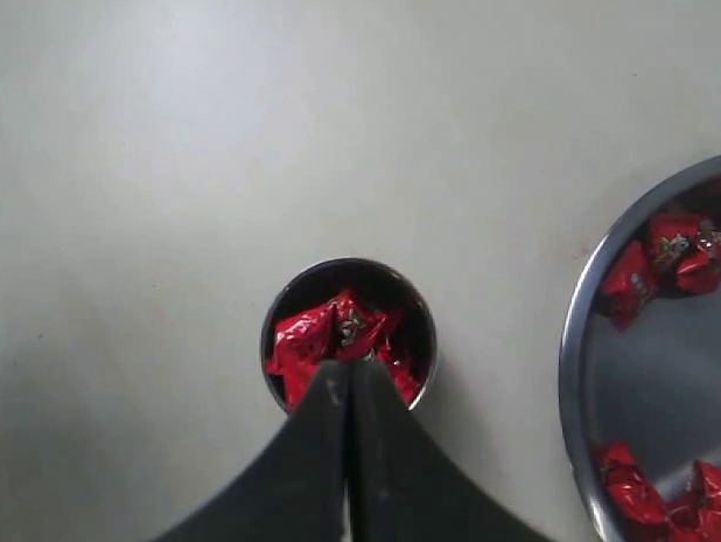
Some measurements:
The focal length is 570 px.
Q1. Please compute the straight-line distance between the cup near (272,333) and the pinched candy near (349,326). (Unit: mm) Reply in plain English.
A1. From the cup near (272,333) to the pinched candy near (349,326) it is 31 mm.

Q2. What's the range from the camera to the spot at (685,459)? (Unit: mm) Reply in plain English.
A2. The spot at (685,459) is at a depth of 282 mm.

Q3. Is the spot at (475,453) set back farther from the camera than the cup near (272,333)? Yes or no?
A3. yes

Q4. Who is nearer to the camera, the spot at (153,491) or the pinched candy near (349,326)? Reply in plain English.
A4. Between the pinched candy near (349,326) and the spot at (153,491), the nearer to the camera turns out to be the pinched candy near (349,326).

